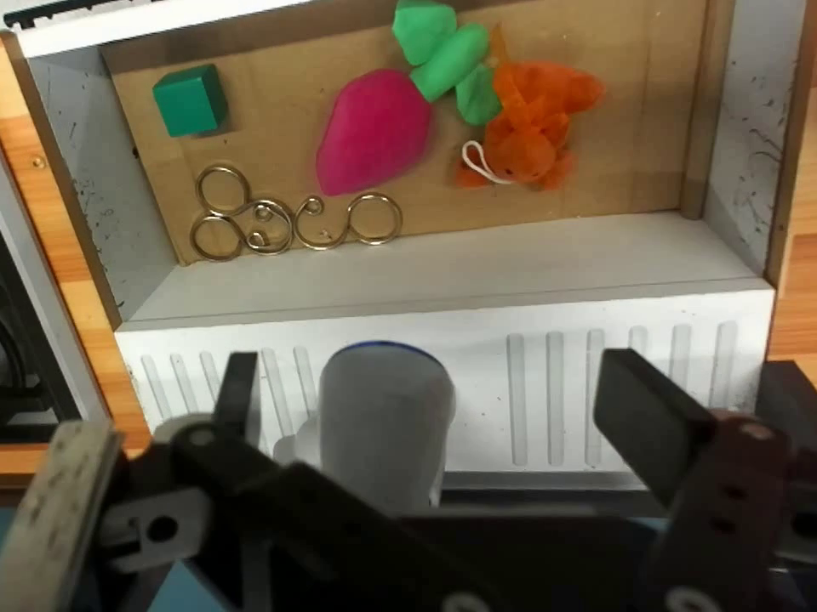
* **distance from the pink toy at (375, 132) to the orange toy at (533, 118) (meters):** 0.08
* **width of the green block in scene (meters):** 0.04
